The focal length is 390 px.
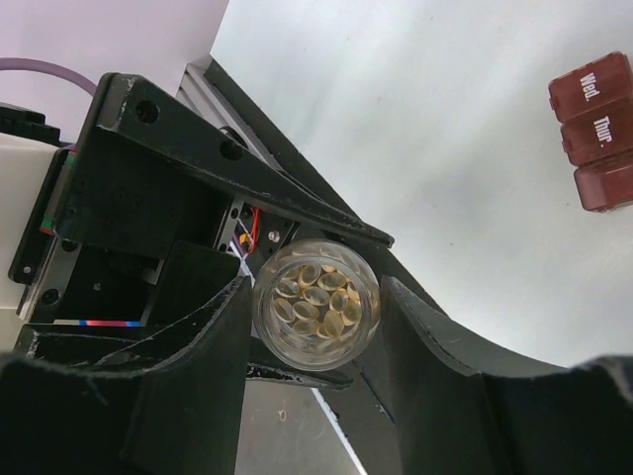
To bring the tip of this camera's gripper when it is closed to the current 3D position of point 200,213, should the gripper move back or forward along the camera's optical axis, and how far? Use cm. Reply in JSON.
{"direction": "forward", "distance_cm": 2.2}

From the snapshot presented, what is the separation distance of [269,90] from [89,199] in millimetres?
393

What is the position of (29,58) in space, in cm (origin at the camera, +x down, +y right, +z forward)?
(-25.4, -41.0, 53.8)

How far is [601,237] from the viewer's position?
0.234m

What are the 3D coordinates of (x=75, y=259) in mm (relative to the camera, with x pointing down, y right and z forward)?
(7, -92, 143)

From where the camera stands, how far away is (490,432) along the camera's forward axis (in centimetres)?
5.9

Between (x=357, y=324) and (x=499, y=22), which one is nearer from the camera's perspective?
(x=357, y=324)

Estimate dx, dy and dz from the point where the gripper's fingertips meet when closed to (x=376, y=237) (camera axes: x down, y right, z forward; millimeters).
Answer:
(-18, 26, 25)

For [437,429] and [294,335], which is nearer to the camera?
[437,429]

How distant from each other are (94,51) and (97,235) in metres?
0.573

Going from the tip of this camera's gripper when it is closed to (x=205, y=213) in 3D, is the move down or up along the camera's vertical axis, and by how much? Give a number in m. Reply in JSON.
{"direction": "up", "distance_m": 0.029}

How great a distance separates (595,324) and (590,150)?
105mm

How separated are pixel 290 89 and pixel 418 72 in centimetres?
17.7

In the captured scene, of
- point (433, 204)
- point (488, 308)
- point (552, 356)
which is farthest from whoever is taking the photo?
point (433, 204)

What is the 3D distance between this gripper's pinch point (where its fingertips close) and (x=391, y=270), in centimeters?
20.9

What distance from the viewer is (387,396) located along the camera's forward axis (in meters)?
0.338

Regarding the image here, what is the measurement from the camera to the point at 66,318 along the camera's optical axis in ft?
0.480

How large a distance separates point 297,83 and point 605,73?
0.312 metres

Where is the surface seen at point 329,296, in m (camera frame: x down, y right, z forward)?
(0.021, 0.003, 0.144)

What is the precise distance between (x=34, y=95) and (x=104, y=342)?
610mm

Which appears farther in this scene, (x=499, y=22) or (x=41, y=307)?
(x=499, y=22)

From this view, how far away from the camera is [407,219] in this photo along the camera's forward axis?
33.6 centimetres

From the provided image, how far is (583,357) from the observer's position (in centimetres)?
23.9

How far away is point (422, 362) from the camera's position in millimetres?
92

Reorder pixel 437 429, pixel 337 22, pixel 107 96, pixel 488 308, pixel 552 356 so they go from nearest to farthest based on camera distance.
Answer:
pixel 437 429 < pixel 107 96 < pixel 552 356 < pixel 488 308 < pixel 337 22

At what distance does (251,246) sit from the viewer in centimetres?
47.8

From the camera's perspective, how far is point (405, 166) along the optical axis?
1.113ft
